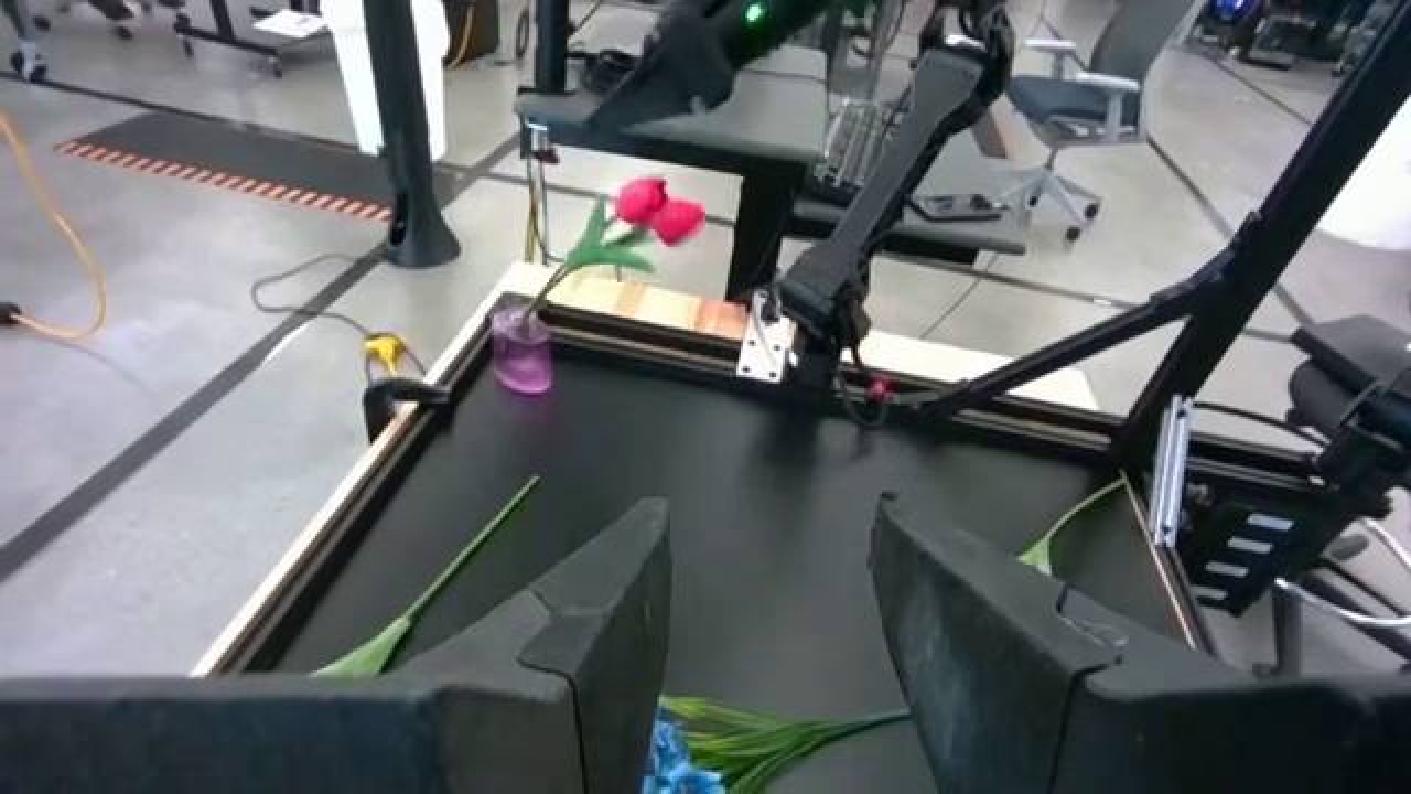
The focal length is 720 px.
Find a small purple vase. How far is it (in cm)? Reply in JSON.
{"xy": [516, 331], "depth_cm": 73.2}
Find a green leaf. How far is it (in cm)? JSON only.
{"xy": [364, 660], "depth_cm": 49.7}
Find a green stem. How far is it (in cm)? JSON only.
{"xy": [468, 552], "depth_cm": 59.2}
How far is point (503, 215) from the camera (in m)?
2.824
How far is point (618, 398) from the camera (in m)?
0.772
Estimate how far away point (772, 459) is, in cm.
72.7
